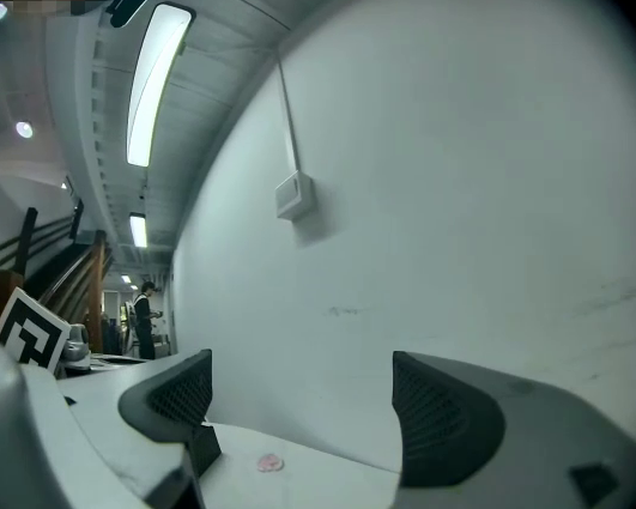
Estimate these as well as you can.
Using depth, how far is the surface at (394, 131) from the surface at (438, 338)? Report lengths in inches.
Close to 13.5 in.
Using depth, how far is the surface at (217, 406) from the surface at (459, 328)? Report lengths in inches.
Close to 52.4 in.
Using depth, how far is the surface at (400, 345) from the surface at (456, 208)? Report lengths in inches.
Close to 8.3 in.
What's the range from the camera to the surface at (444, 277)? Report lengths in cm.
Close to 22.4 cm.
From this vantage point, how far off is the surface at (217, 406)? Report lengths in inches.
Looks like 31.9 in.
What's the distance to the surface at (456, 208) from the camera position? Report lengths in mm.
It's about 221 mm away.
